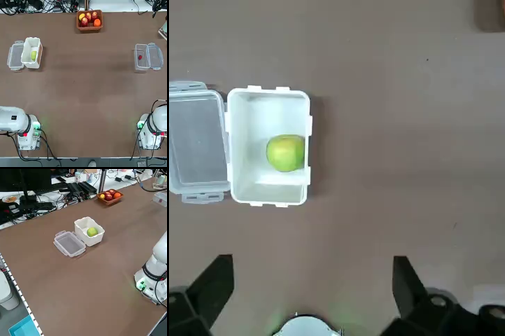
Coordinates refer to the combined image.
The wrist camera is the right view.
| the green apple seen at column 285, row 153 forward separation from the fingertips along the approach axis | 36.1 centimeters |
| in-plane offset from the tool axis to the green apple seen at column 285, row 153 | 8.0 centimeters to the left, 3.9 centimeters up |
